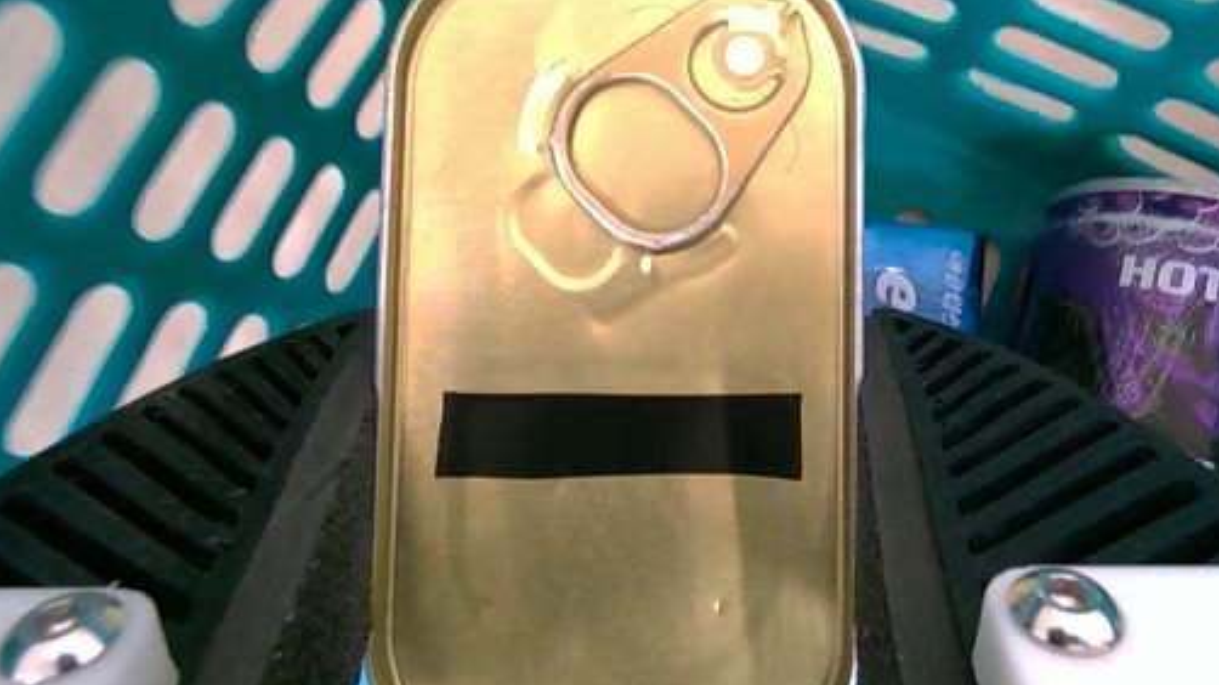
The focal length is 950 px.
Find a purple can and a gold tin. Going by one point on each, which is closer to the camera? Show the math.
Purple can: at (1176, 316), depth ~ 16.9 cm
Gold tin: at (617, 632), depth ~ 11.2 cm
Compare the depths: 11.2 < 16.9
Answer: gold tin
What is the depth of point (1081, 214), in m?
0.185
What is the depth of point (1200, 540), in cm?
7.9
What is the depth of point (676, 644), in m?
0.112
